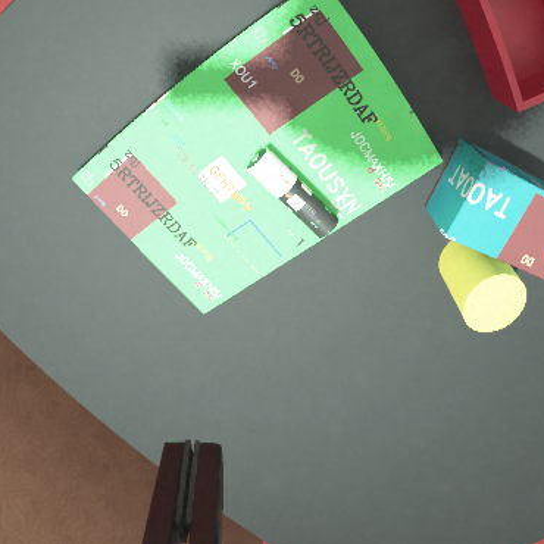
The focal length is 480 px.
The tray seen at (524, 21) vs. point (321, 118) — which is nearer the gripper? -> Point (321, 118).
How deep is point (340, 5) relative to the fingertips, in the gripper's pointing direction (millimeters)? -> ~210 millimeters.
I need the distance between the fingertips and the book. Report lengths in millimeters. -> ~212 millimeters.
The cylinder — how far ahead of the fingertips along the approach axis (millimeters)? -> ~158 millimeters.
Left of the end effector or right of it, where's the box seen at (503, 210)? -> Right.
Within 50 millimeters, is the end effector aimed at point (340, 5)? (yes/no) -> No.
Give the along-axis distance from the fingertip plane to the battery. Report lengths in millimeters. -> ~189 millimeters.
